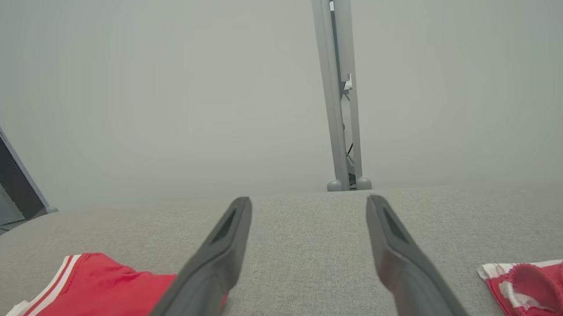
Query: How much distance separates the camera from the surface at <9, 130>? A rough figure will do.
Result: About 90 cm
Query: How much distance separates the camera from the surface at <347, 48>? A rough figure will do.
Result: About 62 cm
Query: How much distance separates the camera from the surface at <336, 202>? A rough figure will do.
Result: About 42 cm
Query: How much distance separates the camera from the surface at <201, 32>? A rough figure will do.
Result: About 67 cm
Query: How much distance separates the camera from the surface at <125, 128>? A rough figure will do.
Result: About 81 cm
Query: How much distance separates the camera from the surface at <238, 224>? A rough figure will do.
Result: About 9 cm
